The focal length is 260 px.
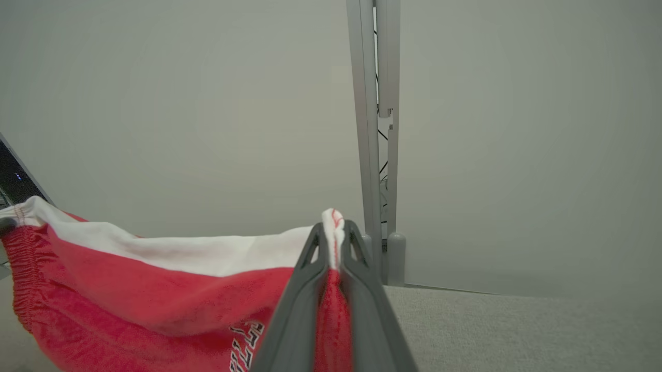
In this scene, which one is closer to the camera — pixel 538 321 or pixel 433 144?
pixel 538 321

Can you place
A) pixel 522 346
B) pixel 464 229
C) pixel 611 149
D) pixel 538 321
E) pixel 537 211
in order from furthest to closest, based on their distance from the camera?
pixel 464 229 > pixel 537 211 > pixel 611 149 > pixel 538 321 > pixel 522 346

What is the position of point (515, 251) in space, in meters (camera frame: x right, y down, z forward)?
(0.356, 0.085, 0.486)

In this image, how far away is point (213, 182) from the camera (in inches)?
23.88

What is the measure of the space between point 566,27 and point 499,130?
0.463 feet

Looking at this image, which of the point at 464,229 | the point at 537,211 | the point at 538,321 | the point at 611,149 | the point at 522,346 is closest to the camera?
the point at 522,346

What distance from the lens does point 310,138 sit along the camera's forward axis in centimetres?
47.9

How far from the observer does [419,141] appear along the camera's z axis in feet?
1.422

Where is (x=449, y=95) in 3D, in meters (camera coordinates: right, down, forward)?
(0.179, -0.170, 0.383)

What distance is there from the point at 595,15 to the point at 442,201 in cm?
31.5

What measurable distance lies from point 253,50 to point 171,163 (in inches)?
13.52

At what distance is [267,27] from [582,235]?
2.083 ft

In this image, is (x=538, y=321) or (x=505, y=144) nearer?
(x=538, y=321)

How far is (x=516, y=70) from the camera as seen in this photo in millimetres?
340

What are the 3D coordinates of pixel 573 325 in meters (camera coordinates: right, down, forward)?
(0.233, 0.114, 0.234)

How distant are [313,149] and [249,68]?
17.6 centimetres

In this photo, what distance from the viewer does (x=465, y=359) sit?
0.217m

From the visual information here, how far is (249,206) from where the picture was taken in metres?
0.617

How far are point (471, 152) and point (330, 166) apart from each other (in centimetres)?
24.5

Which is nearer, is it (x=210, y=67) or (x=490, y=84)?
(x=490, y=84)

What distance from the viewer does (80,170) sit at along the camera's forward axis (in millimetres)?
620

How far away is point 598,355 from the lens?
204 millimetres

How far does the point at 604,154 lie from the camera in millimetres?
357
